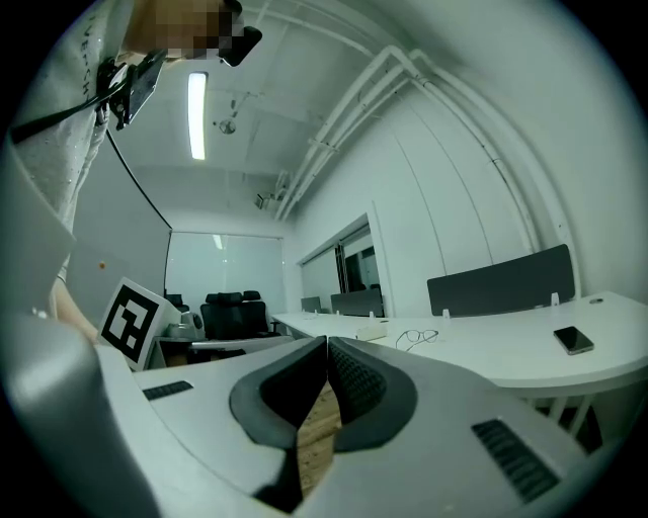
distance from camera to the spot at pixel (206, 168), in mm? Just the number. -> 2638
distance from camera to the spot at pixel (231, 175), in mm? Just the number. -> 2955
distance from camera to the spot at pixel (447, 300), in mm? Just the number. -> 759
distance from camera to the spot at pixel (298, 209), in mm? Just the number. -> 3427
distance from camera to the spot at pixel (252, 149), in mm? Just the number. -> 2381
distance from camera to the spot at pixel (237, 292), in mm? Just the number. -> 1886
